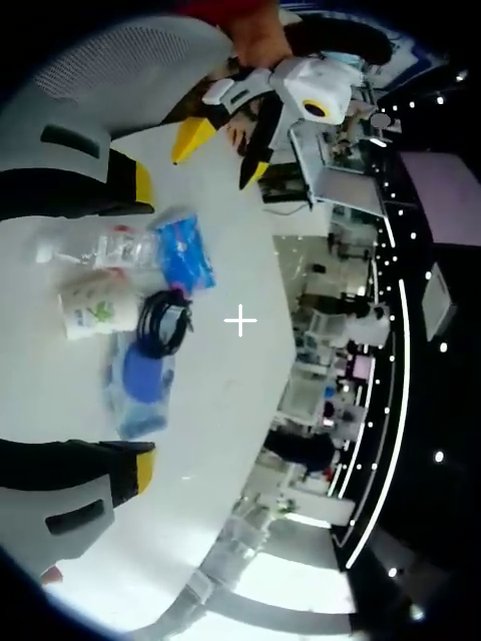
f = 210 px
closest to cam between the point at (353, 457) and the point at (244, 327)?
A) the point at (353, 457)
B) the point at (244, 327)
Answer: B) the point at (244, 327)
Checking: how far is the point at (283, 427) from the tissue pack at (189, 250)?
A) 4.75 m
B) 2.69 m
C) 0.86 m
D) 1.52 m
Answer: B) 2.69 m
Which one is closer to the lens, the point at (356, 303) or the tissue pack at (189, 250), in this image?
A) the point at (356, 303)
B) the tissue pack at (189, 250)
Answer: B) the tissue pack at (189, 250)
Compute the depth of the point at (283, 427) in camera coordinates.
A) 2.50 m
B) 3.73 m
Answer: A) 2.50 m
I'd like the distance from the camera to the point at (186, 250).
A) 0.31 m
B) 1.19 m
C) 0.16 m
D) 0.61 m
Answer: A) 0.31 m
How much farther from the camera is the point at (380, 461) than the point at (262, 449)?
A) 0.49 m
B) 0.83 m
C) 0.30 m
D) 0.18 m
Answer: B) 0.83 m
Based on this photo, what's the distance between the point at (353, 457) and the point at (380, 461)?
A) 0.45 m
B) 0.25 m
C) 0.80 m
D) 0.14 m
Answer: C) 0.80 m
